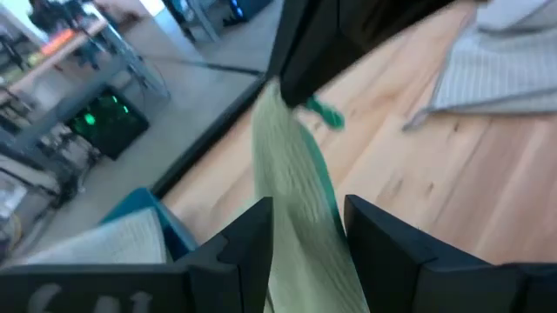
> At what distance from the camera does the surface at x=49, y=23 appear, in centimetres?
241.2 centimetres
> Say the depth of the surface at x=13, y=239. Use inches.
88.7 inches
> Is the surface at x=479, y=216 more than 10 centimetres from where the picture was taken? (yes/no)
Yes
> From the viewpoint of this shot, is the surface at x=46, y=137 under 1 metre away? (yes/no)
No
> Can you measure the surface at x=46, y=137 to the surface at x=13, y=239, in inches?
33.9 inches
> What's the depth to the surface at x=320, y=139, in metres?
0.356 metres
